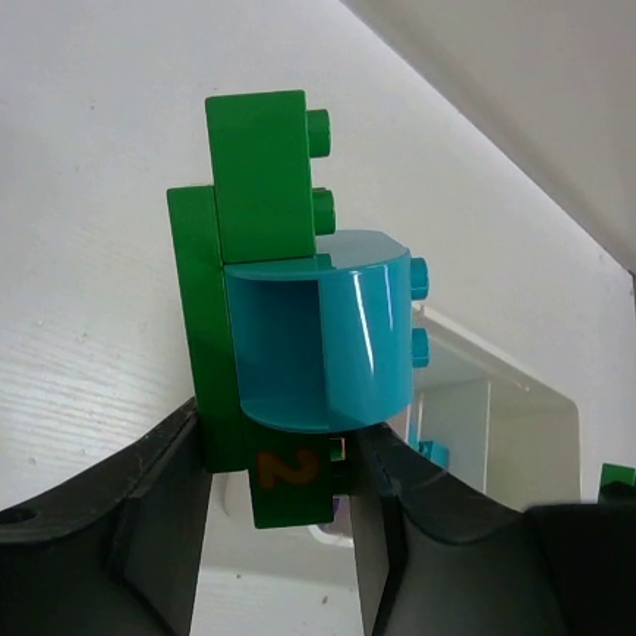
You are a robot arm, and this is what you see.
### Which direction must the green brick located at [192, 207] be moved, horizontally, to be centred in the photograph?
Right

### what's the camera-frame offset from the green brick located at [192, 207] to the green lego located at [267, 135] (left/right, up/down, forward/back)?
1.5 centimeters right, 1.3 centimeters up and 0.3 centimeters back

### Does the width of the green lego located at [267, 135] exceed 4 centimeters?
Nope

